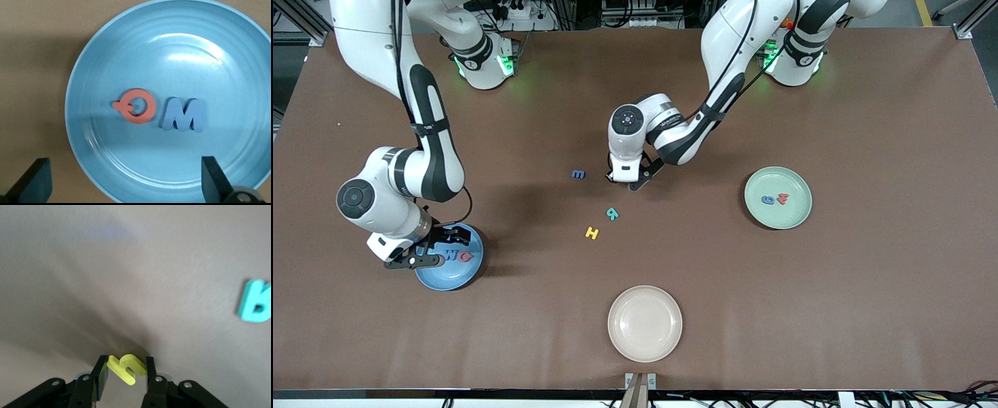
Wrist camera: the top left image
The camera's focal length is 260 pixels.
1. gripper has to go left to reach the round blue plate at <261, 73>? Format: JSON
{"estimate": false}
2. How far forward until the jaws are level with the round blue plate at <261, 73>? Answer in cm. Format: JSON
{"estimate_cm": 7.5}
